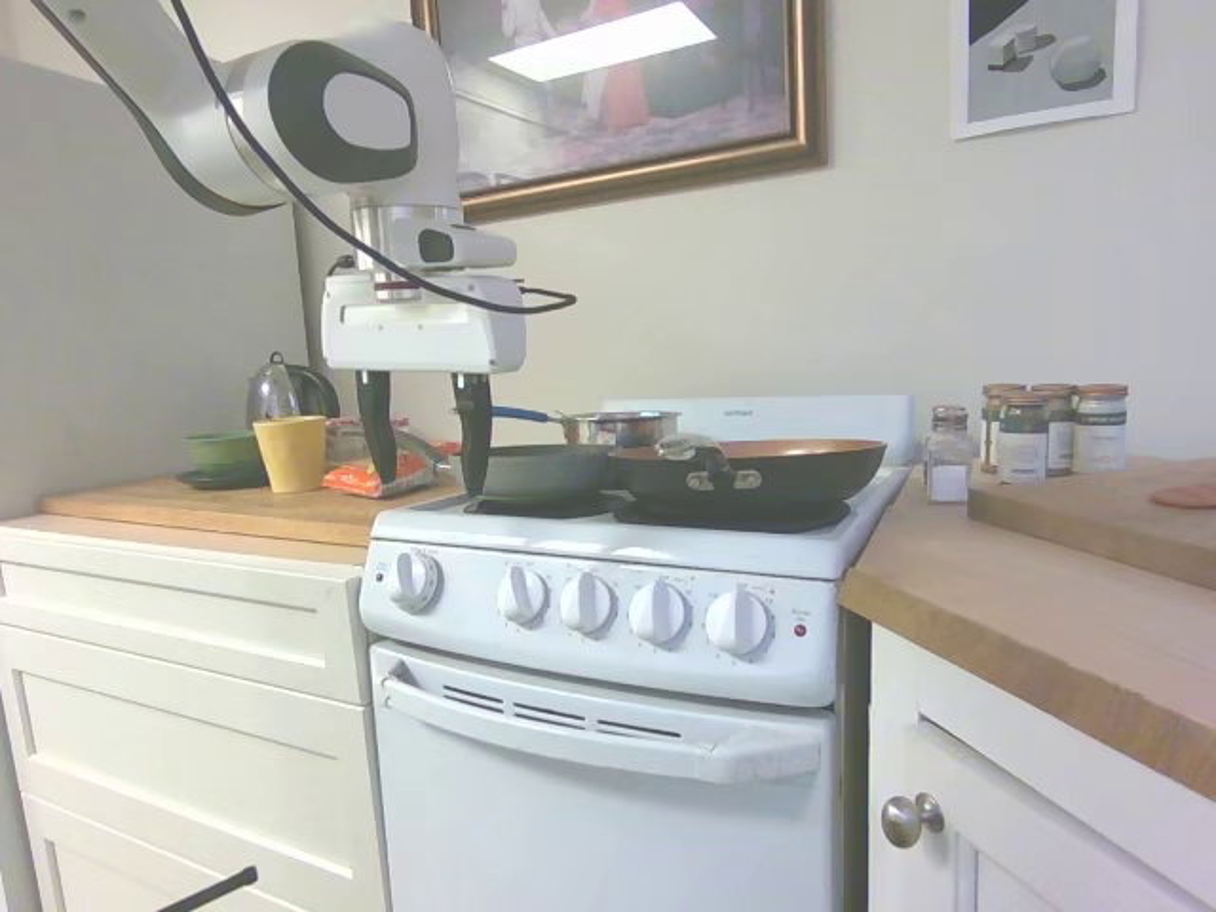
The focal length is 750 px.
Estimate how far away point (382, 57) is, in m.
0.52
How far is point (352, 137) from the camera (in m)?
0.48
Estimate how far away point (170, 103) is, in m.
0.51
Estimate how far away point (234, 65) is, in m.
0.49
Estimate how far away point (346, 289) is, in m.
0.62
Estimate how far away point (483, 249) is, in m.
0.55
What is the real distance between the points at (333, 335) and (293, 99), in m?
0.22
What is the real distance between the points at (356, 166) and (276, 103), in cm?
5.7
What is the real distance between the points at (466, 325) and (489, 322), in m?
0.03
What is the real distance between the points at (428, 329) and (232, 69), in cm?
20.8
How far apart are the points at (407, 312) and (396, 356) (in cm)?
3.7
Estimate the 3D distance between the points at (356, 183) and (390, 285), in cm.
8.8
